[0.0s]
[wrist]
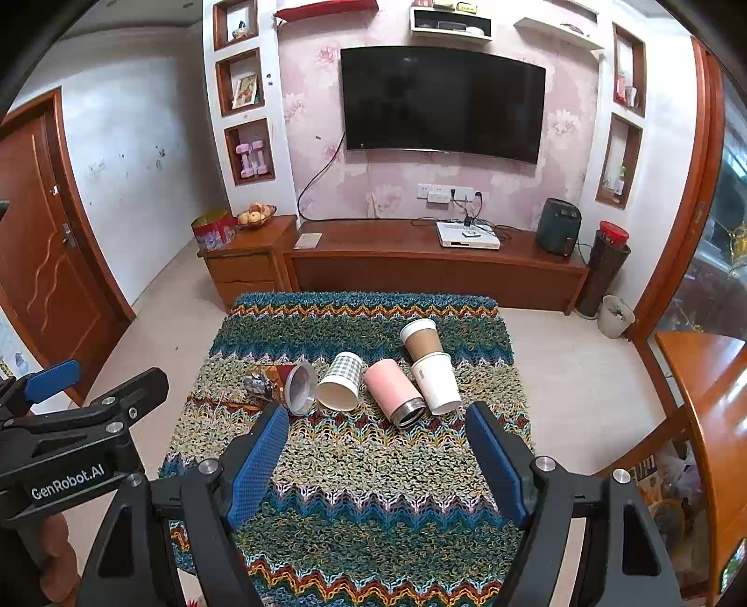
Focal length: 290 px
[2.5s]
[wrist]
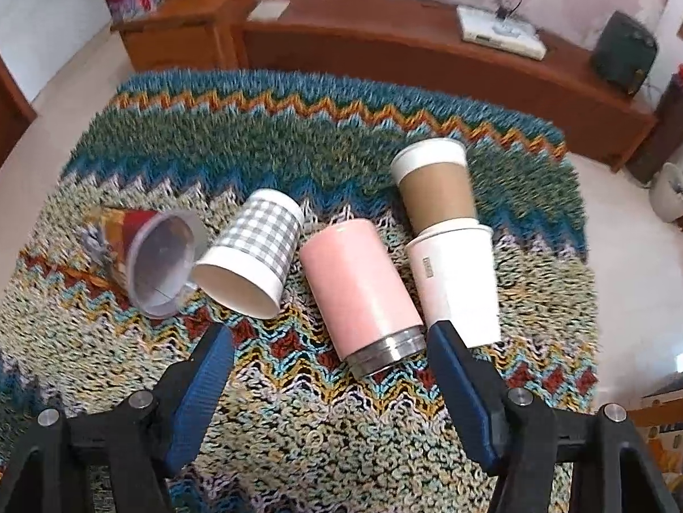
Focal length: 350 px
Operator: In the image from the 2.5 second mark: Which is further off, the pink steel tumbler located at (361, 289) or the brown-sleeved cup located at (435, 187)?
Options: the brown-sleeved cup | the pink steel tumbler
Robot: the brown-sleeved cup
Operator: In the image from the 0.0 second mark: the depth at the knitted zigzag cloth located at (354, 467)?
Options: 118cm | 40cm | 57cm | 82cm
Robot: 40cm
